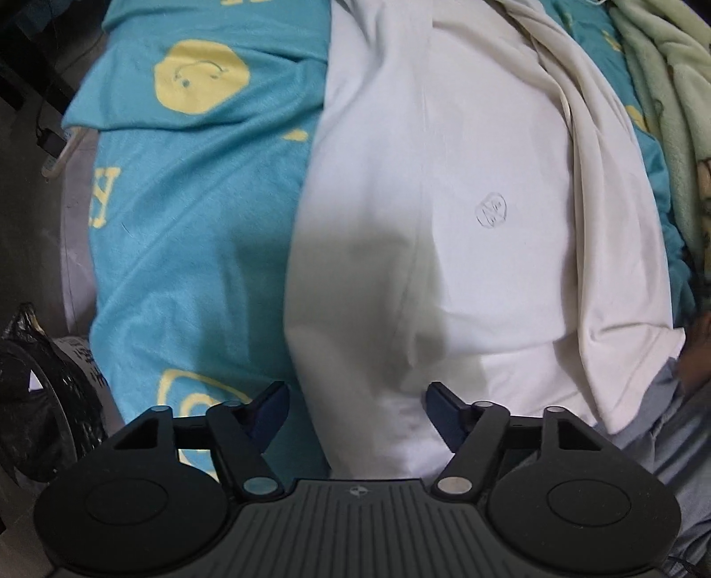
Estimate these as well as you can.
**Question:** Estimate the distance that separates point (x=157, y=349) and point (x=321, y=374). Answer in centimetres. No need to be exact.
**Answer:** 10 cm

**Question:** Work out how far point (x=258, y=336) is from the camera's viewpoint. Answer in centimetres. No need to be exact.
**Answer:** 17 cm

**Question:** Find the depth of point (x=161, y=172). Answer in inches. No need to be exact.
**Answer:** 6 in

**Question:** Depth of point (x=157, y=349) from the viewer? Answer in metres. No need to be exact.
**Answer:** 0.17 m

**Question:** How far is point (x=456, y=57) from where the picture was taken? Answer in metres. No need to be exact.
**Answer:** 0.17 m

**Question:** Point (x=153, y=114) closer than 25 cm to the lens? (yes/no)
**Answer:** Yes

